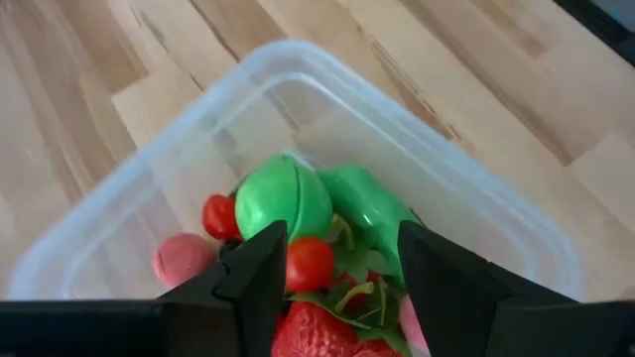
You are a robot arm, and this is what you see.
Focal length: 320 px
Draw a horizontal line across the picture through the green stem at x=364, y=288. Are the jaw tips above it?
Yes.
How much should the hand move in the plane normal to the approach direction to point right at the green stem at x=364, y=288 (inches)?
0.4 in to the right, 1.6 in down.
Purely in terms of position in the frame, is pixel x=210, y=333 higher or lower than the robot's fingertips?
Lower.
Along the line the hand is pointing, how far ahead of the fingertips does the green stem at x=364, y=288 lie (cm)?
Roughly 2.4 cm.
